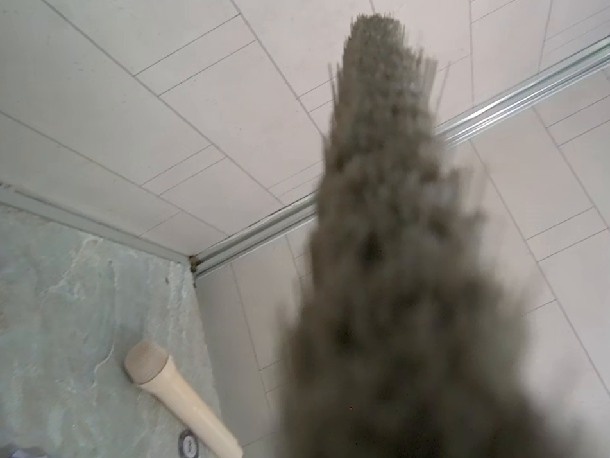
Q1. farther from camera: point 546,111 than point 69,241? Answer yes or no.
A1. Yes

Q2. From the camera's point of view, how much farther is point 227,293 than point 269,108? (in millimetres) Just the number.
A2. 274

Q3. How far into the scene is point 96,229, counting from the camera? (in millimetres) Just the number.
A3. 633

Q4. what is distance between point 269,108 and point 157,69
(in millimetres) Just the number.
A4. 150

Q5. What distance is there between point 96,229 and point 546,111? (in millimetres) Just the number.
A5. 730

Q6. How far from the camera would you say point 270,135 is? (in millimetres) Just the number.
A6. 626

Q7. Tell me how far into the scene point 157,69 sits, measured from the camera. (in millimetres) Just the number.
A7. 473

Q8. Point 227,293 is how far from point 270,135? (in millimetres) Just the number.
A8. 340

